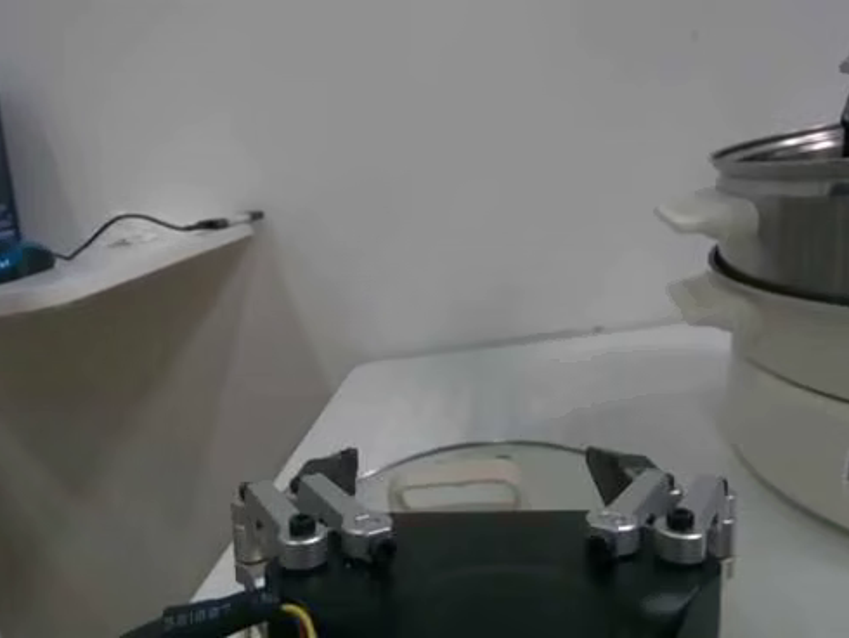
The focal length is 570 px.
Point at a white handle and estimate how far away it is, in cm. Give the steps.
Position in the image: (712, 214)
Edges: (665, 204), (757, 222)
Size in the image = √((757 - 665)² + (222 - 204)²) = 94 px
True size ≈ 6.0 cm
Depth = focal length · true size / size in the image = 570 · 6.0 / 94 = 36.4 cm
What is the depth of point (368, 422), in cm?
58.5
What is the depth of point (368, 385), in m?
0.680
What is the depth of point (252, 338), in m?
0.787
